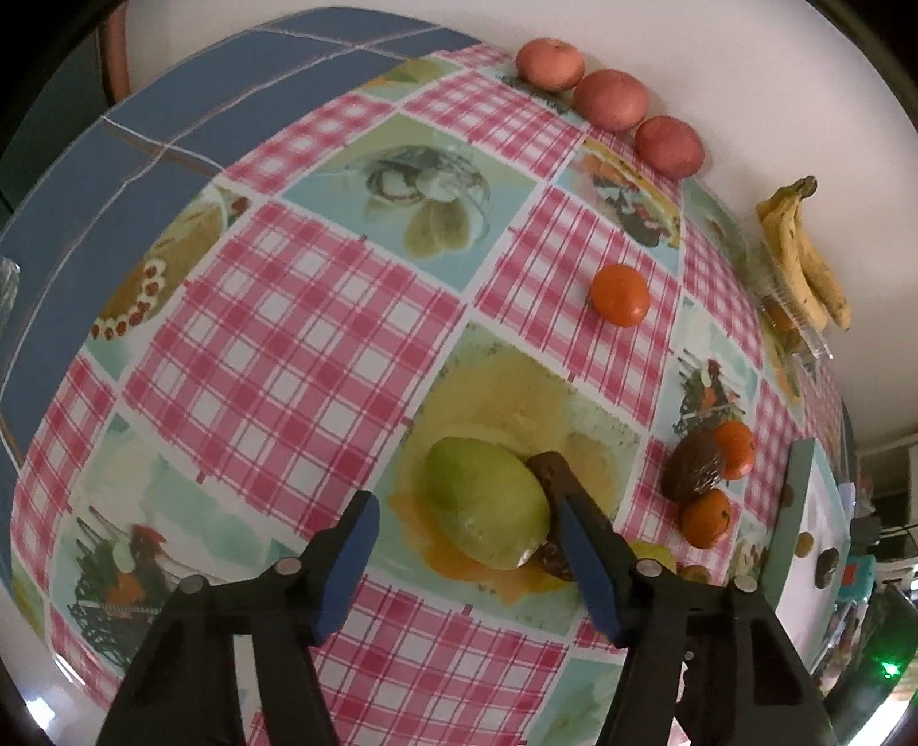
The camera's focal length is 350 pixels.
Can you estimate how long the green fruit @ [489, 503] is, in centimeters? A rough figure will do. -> ~5 centimeters.
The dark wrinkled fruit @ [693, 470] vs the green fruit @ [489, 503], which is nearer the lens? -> The green fruit.
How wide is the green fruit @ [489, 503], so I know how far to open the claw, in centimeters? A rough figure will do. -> ~4 centimeters.
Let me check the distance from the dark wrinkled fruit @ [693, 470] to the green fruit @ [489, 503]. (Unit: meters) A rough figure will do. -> ~0.12 meters.
